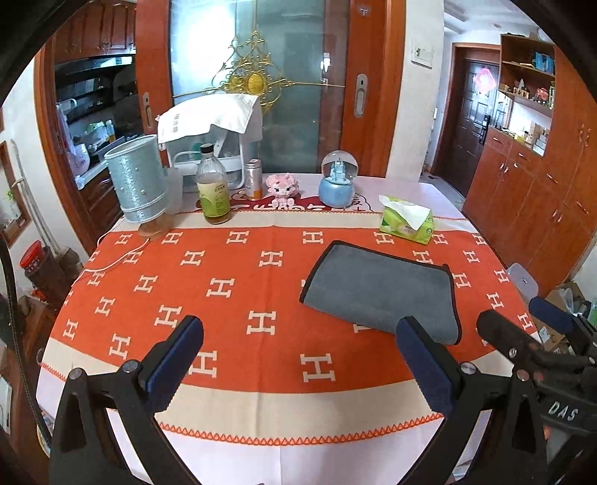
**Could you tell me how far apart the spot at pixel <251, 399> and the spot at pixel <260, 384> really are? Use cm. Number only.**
2.6

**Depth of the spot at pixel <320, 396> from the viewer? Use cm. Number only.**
27.6

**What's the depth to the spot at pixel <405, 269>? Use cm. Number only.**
44.6

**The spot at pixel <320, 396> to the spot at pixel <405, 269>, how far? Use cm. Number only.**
30.7

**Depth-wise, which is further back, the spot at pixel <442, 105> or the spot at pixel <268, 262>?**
spot at pixel <442, 105>

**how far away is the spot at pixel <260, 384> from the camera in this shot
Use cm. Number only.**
28.6

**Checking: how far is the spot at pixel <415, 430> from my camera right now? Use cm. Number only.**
22.2

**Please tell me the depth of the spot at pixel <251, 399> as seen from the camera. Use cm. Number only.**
26.9

